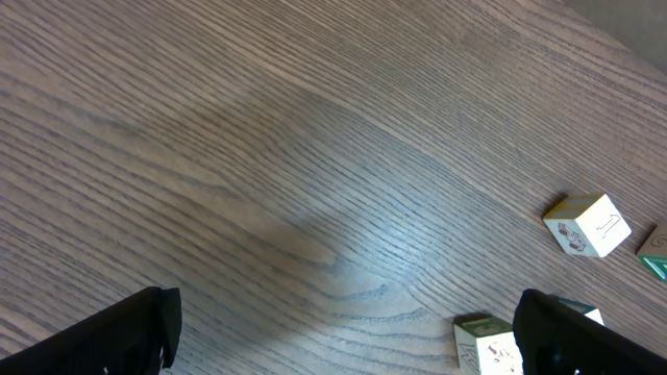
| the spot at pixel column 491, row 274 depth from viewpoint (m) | 0.234 |
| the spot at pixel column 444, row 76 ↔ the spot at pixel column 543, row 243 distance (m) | 0.140 |
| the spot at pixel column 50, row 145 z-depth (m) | 0.203 |
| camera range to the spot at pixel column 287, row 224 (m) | 0.218 |
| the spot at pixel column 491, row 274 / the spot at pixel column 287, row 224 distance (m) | 0.145 |
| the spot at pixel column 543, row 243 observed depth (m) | 0.242 |
